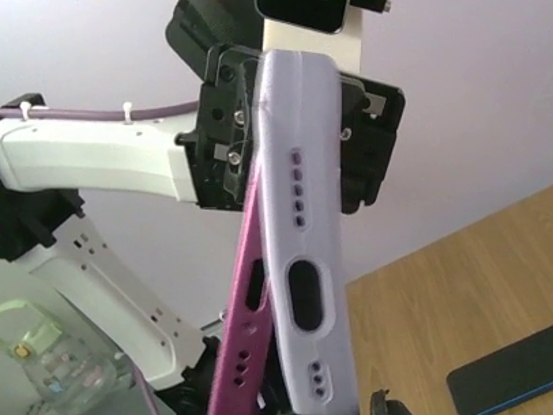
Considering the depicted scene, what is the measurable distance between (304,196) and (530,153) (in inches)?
31.58

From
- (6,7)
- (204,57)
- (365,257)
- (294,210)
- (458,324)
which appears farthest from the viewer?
(365,257)

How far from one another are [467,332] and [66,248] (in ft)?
1.430

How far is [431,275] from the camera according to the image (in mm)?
724

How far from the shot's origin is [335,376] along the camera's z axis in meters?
0.088

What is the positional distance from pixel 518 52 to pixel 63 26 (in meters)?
0.621

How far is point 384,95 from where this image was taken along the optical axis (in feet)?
0.886

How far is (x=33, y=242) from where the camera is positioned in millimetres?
500

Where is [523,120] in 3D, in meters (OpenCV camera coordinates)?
(0.368, -0.131, 0.769)

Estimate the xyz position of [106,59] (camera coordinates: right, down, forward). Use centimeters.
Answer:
(-22.9, -20.1, 77.0)

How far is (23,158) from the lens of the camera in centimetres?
45.0

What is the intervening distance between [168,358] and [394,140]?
375mm

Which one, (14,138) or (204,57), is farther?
(14,138)

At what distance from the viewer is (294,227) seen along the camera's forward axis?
8.6 centimetres

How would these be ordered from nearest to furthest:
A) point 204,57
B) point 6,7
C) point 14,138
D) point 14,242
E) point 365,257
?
point 204,57 < point 14,138 < point 14,242 < point 6,7 < point 365,257

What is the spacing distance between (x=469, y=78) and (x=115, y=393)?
2.539 ft

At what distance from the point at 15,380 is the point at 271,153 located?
1124 millimetres

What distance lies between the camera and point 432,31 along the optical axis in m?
0.730

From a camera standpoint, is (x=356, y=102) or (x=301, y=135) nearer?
(x=301, y=135)

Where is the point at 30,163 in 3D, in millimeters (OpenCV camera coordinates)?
(-195, -34, 451)

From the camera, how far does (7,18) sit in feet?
2.478

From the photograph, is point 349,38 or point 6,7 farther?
point 6,7

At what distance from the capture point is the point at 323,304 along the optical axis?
0.291 feet
